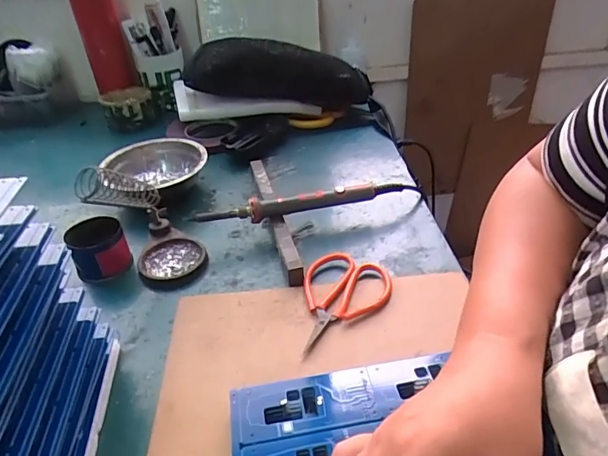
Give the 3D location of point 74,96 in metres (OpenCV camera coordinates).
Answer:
(-0.396, -0.227, 0.763)

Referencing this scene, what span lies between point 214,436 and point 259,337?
86mm

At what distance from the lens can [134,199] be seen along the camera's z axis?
43.0 cm

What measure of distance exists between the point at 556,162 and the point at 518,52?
64.7cm

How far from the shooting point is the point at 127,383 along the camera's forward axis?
0.337 m

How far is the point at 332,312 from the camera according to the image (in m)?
0.376

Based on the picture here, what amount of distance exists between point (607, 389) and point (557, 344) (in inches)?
1.54

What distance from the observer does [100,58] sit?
27.54 inches

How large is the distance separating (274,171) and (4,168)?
0.398 metres

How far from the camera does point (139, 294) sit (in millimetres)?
412

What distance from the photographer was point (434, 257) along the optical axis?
433 mm

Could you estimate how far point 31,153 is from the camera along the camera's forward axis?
0.657 meters

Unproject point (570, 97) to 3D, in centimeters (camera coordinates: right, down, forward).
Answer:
(47.5, -23.3, 78.8)

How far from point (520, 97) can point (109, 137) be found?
2.308 feet

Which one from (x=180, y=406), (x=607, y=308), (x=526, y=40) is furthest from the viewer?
(x=526, y=40)

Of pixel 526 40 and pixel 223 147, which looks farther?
pixel 526 40

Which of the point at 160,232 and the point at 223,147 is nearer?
the point at 160,232

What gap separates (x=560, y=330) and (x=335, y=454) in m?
0.139

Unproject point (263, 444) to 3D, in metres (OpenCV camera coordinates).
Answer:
(-0.025, 0.134, 0.273)

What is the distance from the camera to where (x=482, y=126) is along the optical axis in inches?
32.61

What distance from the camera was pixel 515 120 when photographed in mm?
833

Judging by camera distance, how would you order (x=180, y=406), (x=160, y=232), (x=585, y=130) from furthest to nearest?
(x=160, y=232) → (x=180, y=406) → (x=585, y=130)

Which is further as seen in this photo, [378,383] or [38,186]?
[38,186]
